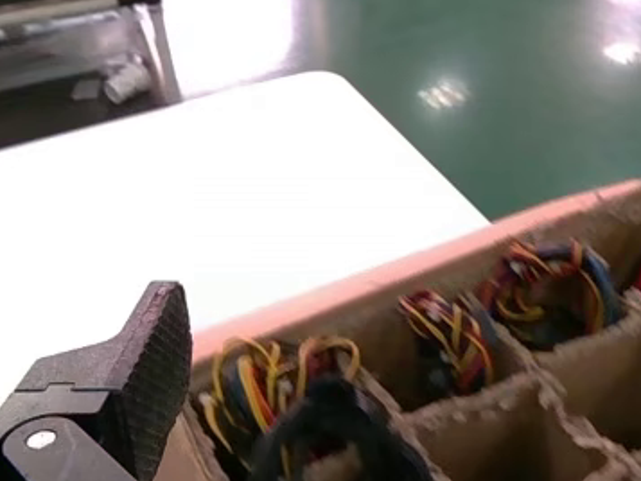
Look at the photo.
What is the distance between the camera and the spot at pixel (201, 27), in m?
~2.925 meters
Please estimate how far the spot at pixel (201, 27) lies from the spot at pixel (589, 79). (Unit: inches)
~54.9 inches
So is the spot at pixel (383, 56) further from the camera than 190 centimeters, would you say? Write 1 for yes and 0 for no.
1
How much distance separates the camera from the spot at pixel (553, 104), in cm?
~241.1 centimeters
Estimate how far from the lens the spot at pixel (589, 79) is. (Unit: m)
~2.518 meters
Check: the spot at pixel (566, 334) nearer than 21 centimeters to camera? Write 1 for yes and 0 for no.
0
